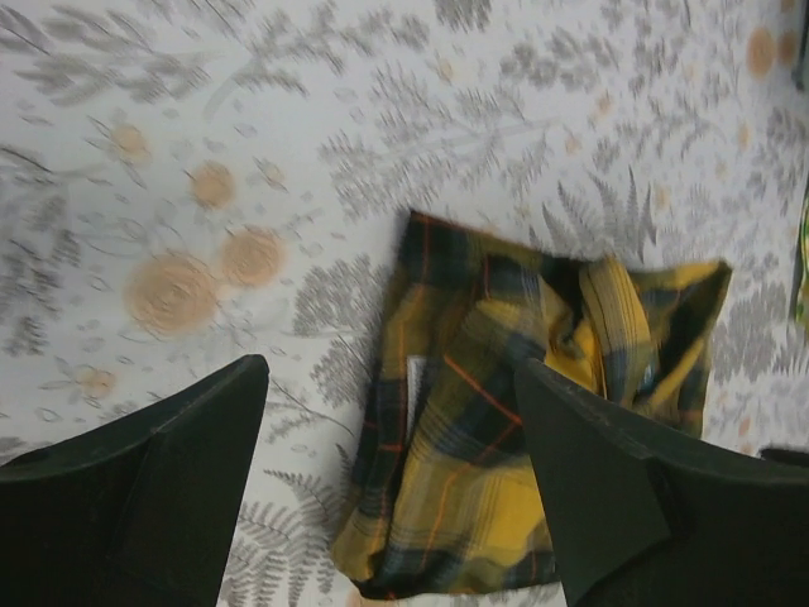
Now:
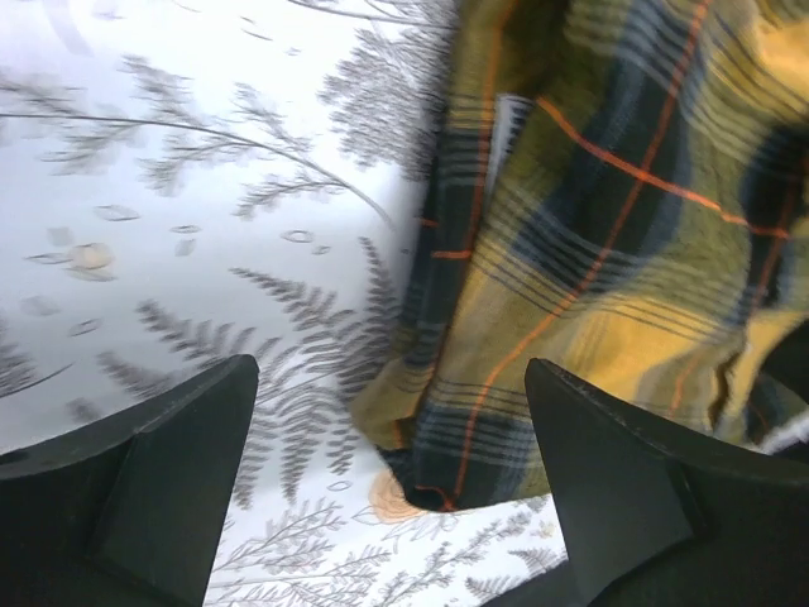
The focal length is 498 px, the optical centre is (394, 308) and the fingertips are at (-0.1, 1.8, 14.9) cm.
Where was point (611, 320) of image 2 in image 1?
[502, 483]
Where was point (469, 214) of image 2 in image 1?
[399, 423]
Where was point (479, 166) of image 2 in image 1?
[402, 397]
